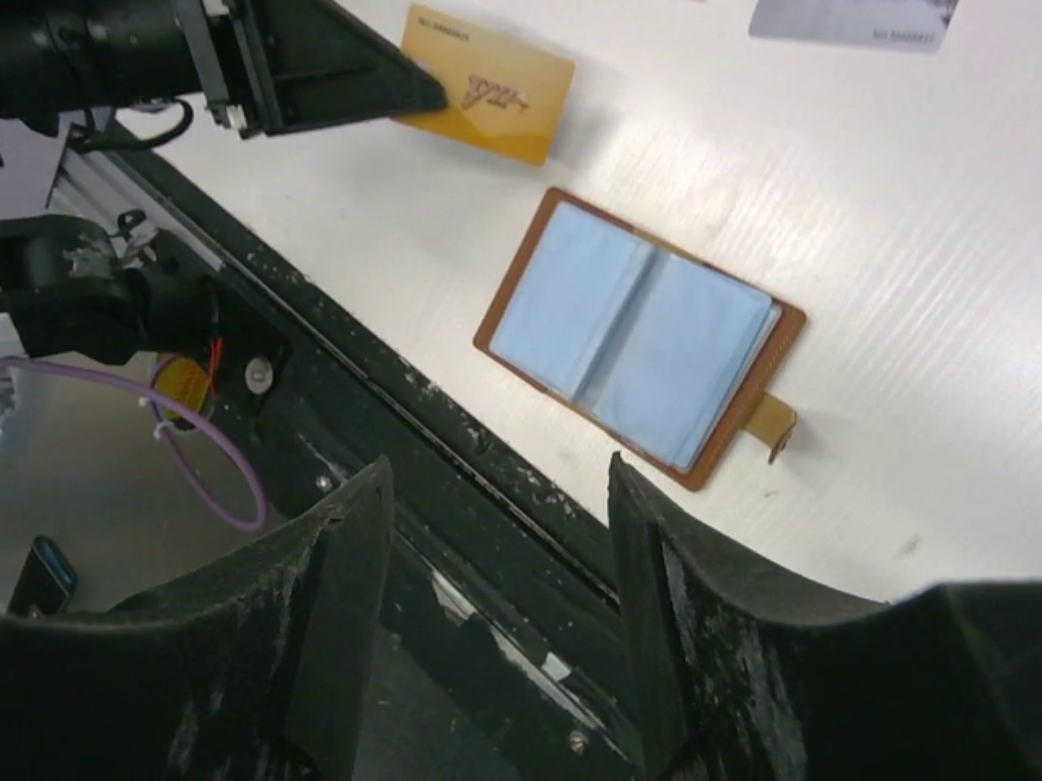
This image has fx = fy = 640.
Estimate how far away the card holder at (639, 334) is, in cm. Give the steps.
True size ≈ 17.7 cm
Opposite edges: (505, 279), (793, 423)
Size in the image = √((793 − 505)² + (423 − 279)²) = 322 px
Depth = focal length × true size ÷ size in the image = 640 × 17.7 ÷ 322 = 35.2 cm
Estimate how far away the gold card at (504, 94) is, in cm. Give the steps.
True size ≈ 7.0 cm
Opposite edges: (424, 68), (561, 113)
Size in the image = √((561 − 424)² + (113 − 68)²) = 144 px
Depth = focal length × true size ÷ size in the image = 640 × 7.0 ÷ 144 = 31.1 cm
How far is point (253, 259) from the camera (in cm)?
49.6
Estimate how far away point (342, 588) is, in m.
0.105
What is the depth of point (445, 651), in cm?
40.6
